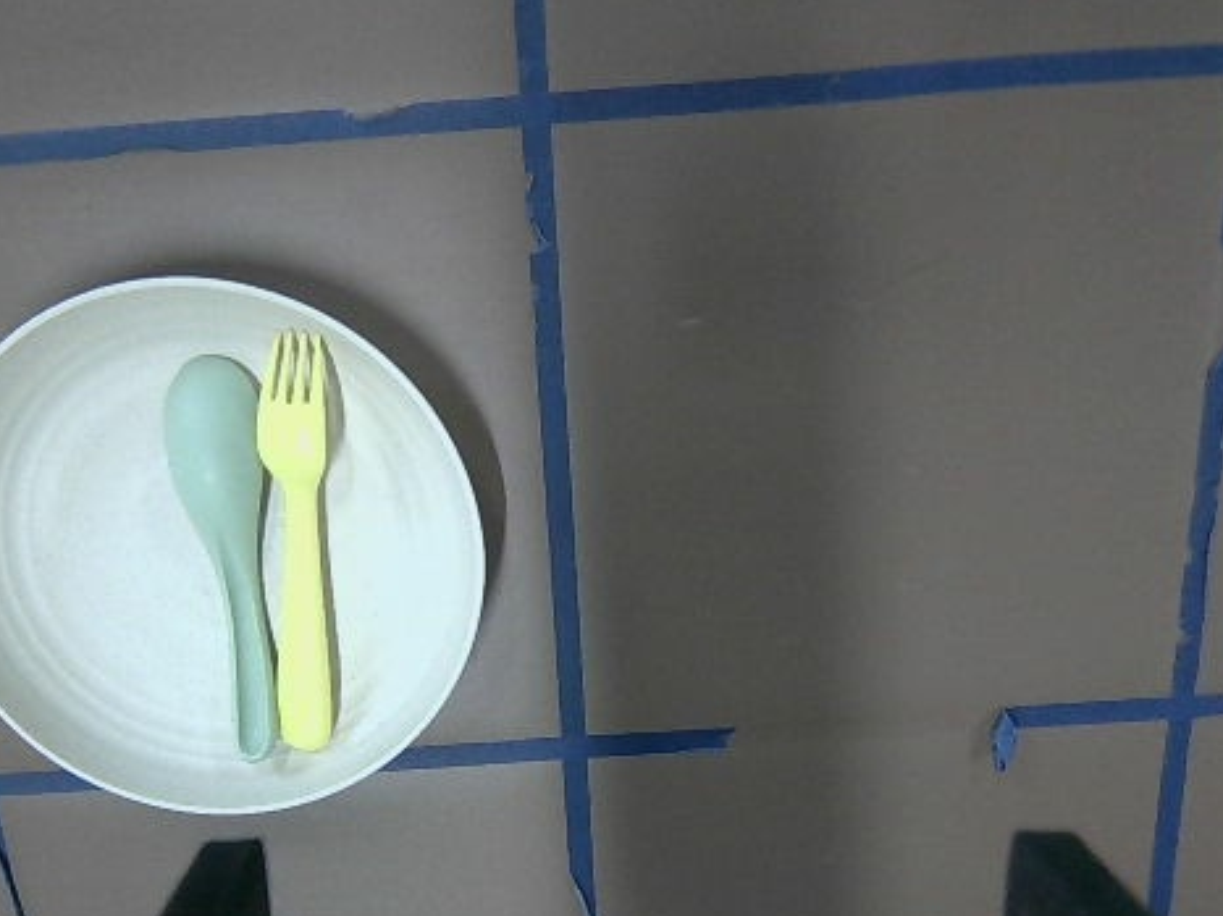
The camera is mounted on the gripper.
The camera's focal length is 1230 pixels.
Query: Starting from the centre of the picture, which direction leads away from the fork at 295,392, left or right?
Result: right
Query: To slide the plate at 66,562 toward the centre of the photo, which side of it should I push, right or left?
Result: left
